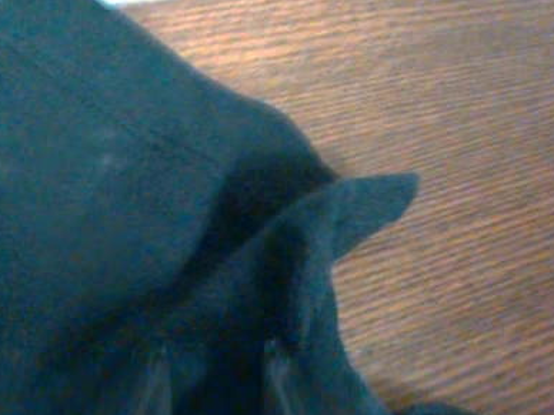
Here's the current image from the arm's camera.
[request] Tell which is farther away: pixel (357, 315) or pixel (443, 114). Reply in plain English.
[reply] Pixel (443, 114) sits farther back.
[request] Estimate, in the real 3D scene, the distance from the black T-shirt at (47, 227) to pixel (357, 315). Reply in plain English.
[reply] It's about 3.0 in.
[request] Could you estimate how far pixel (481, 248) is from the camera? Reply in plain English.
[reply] Approximately 5.2 in.
